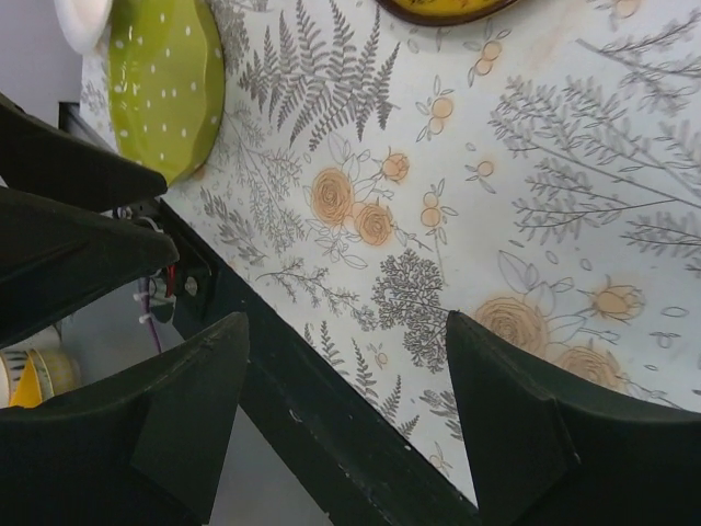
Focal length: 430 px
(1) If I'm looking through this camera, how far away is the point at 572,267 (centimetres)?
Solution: 20.6
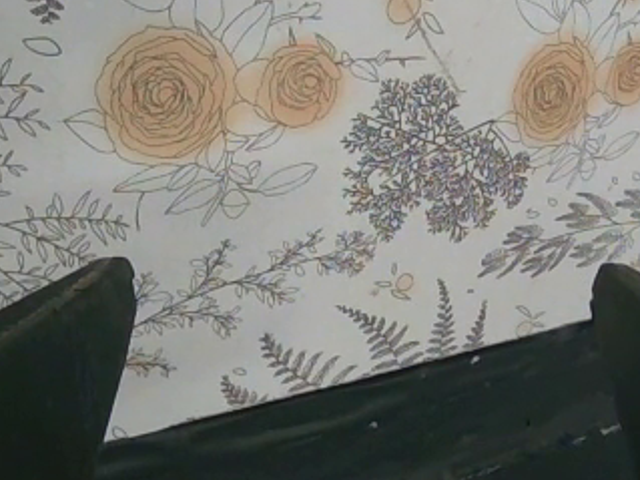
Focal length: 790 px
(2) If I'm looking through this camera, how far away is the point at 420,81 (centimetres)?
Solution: 26.0
